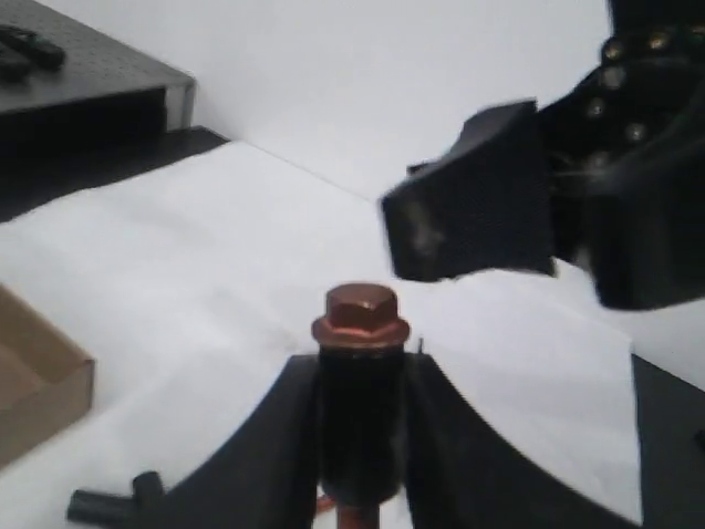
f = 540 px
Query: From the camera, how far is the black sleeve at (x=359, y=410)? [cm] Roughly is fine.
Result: 11 cm
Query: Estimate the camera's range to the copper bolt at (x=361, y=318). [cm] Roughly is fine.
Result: 11 cm
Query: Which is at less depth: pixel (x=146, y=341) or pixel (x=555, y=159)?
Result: pixel (x=555, y=159)
